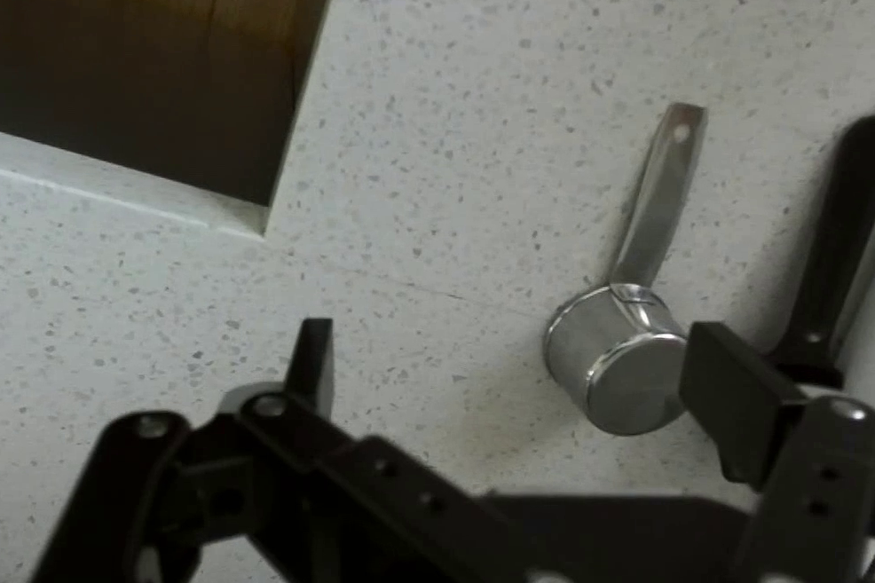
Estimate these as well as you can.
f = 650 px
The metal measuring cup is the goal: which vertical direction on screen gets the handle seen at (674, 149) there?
Down.

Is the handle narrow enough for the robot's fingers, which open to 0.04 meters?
Yes.

